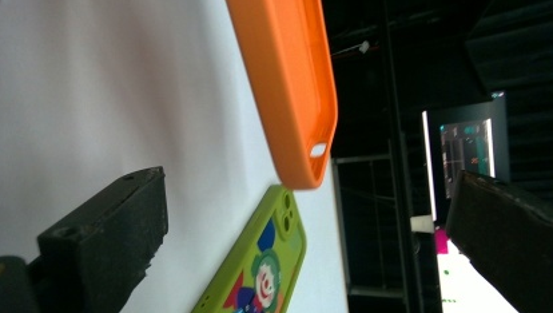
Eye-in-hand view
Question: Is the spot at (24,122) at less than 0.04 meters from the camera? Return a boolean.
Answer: False

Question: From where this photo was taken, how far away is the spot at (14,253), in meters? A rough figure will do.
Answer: Around 0.09 meters.

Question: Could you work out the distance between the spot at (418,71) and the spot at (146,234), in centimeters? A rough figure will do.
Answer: Just about 179 centimeters.

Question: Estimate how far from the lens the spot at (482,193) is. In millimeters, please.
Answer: 74 millimeters, roughly.

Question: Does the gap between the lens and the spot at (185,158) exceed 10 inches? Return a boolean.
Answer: False

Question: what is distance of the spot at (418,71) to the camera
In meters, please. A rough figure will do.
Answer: I'd say 1.59 meters.

